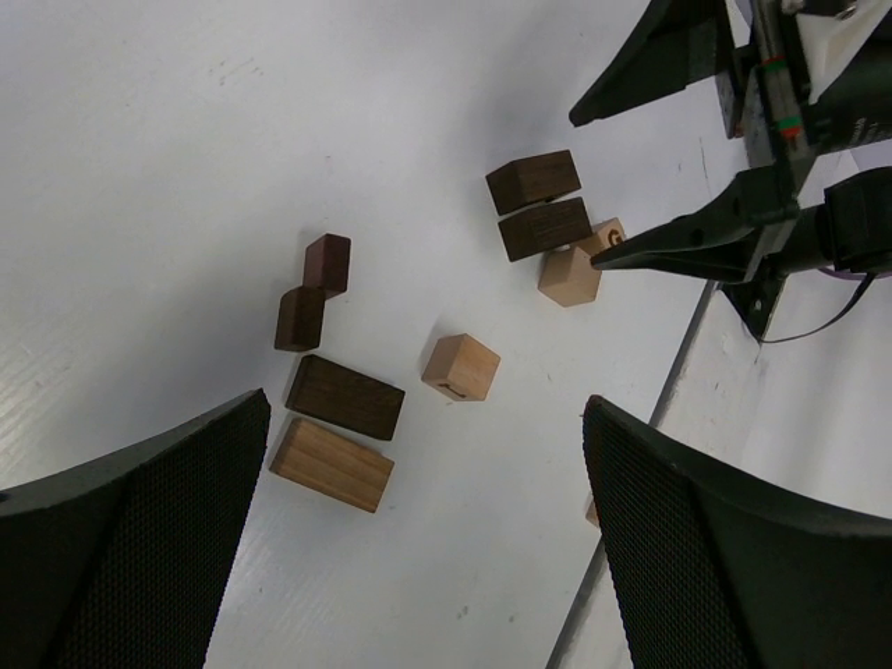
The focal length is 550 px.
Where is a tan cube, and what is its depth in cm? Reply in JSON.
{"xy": [463, 365], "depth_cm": 31.4}
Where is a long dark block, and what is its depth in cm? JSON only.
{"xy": [332, 393], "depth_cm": 28.4}
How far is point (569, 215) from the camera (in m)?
0.378
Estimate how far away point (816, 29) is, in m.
0.202
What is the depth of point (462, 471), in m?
0.341
